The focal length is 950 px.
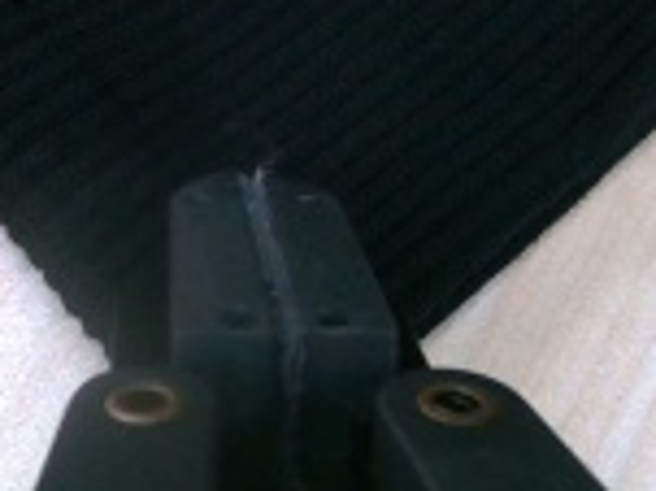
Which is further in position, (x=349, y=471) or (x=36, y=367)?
(x=36, y=367)

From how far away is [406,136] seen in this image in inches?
4.24

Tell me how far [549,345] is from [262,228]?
0.180 ft

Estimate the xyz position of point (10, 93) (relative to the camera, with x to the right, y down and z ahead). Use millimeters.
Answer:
(-37, -18, 105)

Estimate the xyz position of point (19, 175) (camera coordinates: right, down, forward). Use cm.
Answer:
(-3.5, -0.8, 10.3)

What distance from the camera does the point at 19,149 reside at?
0.102 meters

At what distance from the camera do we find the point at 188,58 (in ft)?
0.344

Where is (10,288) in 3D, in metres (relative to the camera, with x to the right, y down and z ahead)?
(-0.041, 0.006, 0.119)

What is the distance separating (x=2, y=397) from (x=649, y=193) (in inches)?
3.52

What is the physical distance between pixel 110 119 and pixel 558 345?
0.215ft

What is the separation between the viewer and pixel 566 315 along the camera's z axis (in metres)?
0.131

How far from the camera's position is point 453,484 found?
6.4cm

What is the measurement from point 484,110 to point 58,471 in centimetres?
7.1

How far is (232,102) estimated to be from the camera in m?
0.104

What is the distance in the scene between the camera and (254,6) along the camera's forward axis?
111 millimetres

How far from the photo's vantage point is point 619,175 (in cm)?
13.5

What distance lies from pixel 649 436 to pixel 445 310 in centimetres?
3.7

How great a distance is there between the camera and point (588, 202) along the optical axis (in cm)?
13.3

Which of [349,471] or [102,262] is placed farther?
[102,262]

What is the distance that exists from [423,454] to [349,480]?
13 mm
